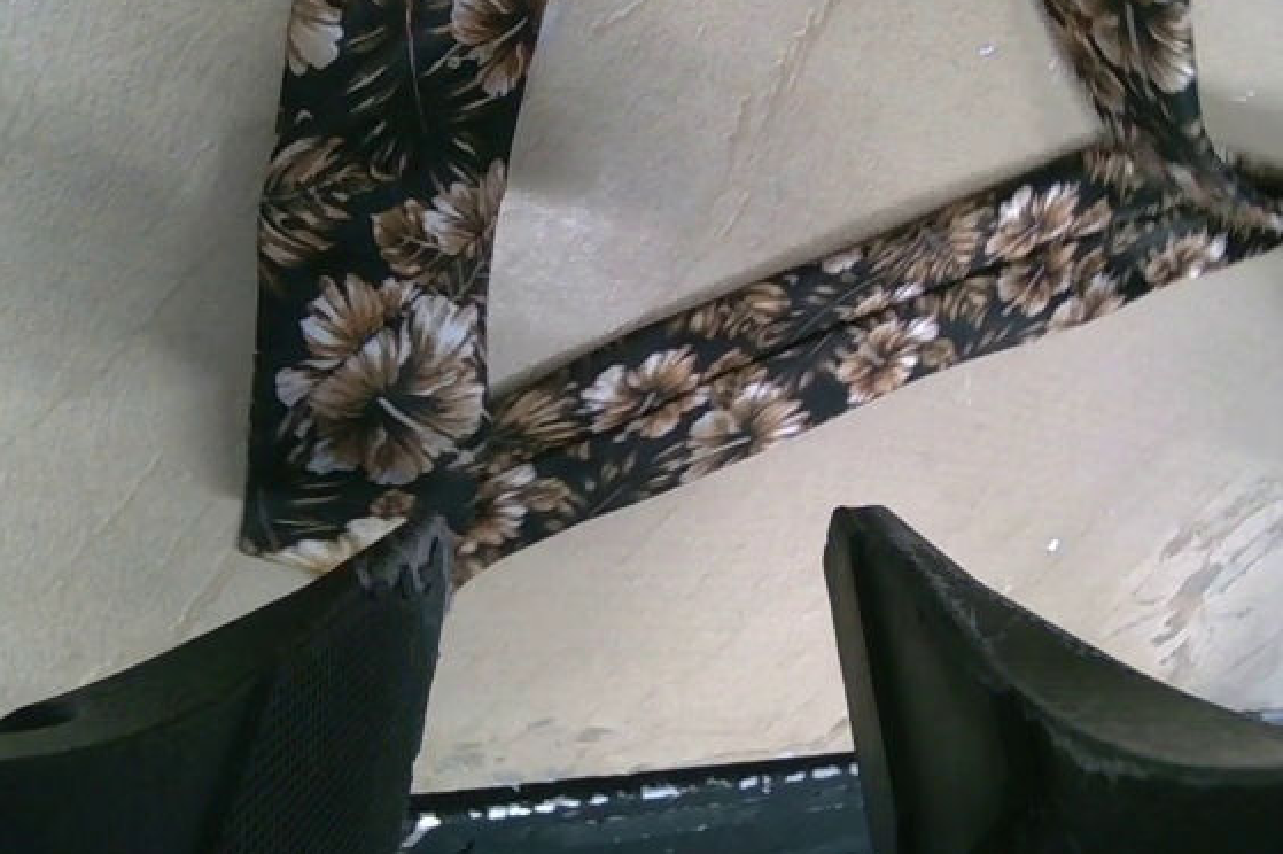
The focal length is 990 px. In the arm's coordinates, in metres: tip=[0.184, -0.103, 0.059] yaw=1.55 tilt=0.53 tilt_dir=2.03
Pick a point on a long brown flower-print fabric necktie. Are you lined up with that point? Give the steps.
Long brown flower-print fabric necktie: pixel (389, 439)
Where the gripper would land: (540, 354)
Offset right in the picture ≈ -0.031 m
Offset up in the picture ≈ -0.003 m
Picture right, in the arm's axes = (cos(yaw), sin(yaw)) = (cos(1.55), sin(1.55)) = (0.021, 1.000)
Picture up, in the arm's axes = (-sin(yaw), cos(yaw)) = (-1.000, 0.021)
Move = offset right × picture right + offset up × picture up = -0.031 × (0.021, 1.000) + (-0.003) × (-1.000, 0.021) = (0.002, -0.031) m
Target = tip + move = (0.184, -0.103) + (0.002, -0.031) = (0.186, -0.134) m
Length of the move = √(0.002² + (-0.031)²) = 0.031 m
Lined up (within 0.02 m)? 0.031 ≥ 0.02, so no
